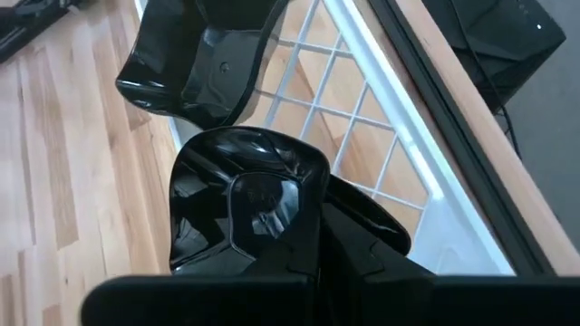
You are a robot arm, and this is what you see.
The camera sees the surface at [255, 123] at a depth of 37.0 centimetres.
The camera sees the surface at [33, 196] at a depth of 49.2 centimetres.
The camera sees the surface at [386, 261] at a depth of 6.3 centimetres.
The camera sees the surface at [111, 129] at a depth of 45.2 centimetres.
